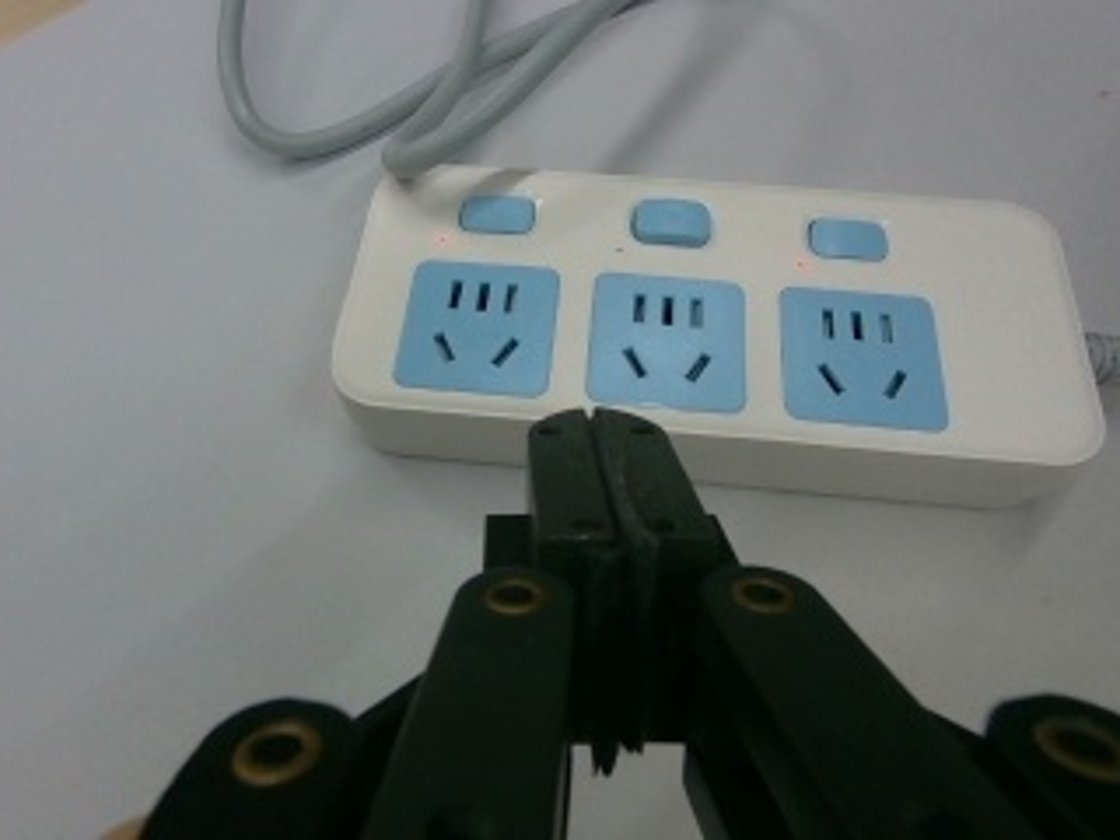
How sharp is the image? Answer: Slightly soft and grainy
Can I get the width of the power strip near x=715, y=334? In centimeters, please. Answer: 7.4 centimetres.
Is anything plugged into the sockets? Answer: No, they're all empty.
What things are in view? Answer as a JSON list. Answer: ["power strip", "grey cable", "black gripper", "white surface"]
